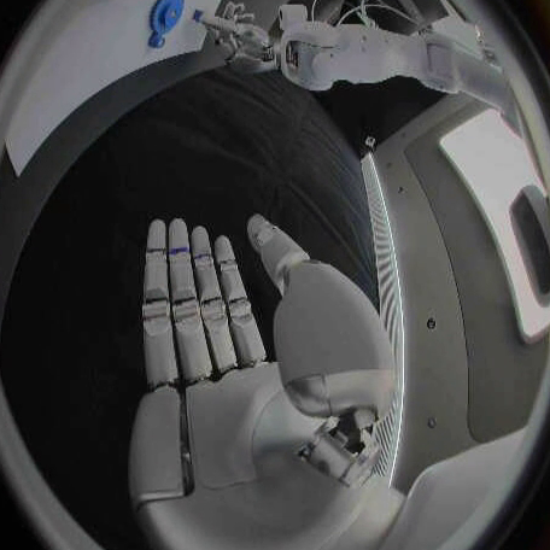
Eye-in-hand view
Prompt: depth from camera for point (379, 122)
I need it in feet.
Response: 5.4

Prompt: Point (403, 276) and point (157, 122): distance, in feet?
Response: 6.6

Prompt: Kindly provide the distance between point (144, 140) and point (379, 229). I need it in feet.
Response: 6.8

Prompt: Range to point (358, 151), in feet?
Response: 6.9

